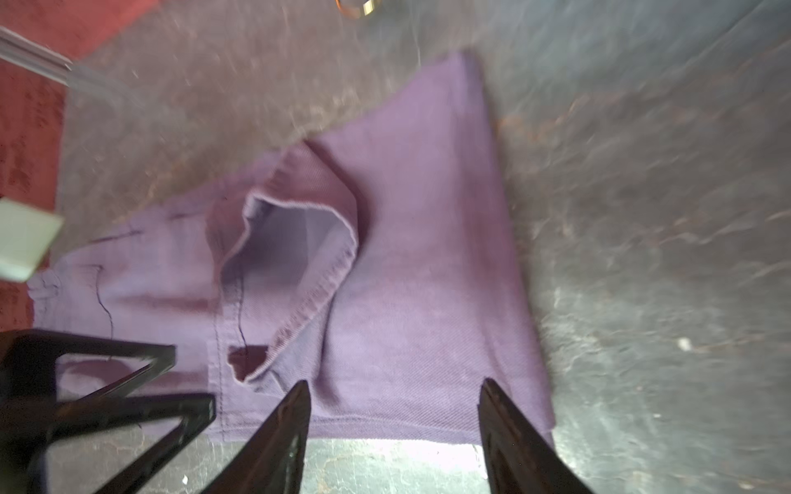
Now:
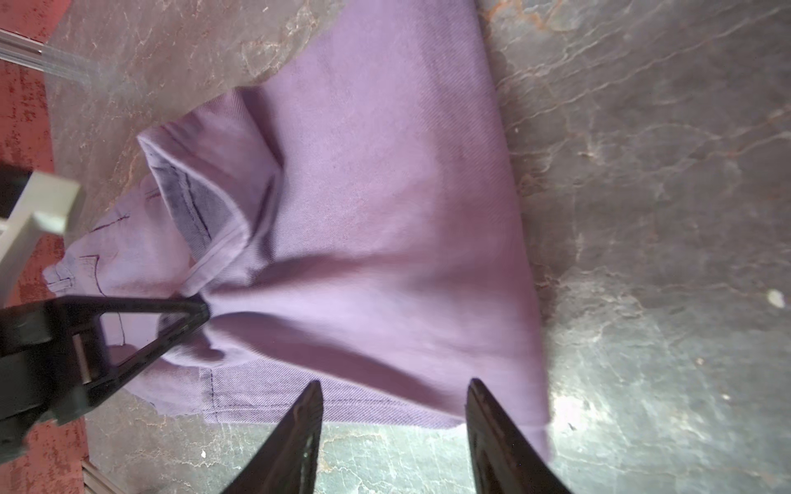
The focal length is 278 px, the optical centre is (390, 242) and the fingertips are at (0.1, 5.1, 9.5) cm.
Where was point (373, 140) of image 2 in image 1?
[407, 201]
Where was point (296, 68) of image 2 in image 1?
[342, 133]
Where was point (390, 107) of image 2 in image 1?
[424, 179]
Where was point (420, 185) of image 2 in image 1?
[449, 242]
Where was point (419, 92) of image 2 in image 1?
[450, 174]
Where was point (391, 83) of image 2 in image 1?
[425, 162]
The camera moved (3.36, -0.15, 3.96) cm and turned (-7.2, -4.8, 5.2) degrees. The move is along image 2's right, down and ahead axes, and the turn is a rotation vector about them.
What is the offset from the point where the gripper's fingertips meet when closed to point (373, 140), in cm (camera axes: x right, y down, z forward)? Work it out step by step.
Same point in image 1: (407, 201)
Lens distortion: small
Corrected for the turn = (407, 201) rotated by (7.2, 4.8, -5.2) degrees = (426, 161)
Parallax in x = 426 - 373 = 53 px
Pixels from centre = 426 - 390 = 36 px
Depth = (focal length * move right - pixels from centre * move ahead) / parallax = (278 * 3.36 - 36 * 3.96) / 53 = (934.08 - 142.56) / 53 = 791.52 / 53 = 14.9 cm
Right of the camera: about -0.9 cm
Down from the camera: about -5.1 cm
From the fingertips = (right, down, depth) - fingertips = (-0.9, -5.1, 14.9) - (0.1, 5.1, 9.5) = (-1.0, -10.2, 5.4) cm
Is that point where the fingertips would close? no
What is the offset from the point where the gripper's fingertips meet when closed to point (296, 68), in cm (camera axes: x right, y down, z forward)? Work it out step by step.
Same point in image 1: (342, 133)
Lens distortion: small
Corrected for the turn = (342, 133) rotated by (7.2, 4.8, -5.2) degrees = (352, 96)
Parallax in x = 352 - 296 = 56 px
Pixels from centre = 352 - 390 = -38 px
Depth = (focal length * move right - pixels from centre * move ahead) / parallax = (278 * 3.36 - (-38) * 3.96) / 56 = (934.08 - (-150.48)) / 56 = 1084.56 / 56 = 19.4 cm
Right of the camera: about -6.5 cm
Down from the camera: about -11.4 cm
From the fingertips = (right, down, depth) - fingertips = (-6.5, -11.4, 19.4) - (0.1, 5.1, 9.5) = (-6.6, -16.5, 9.9) cm
Is that point where the fingertips would close? no
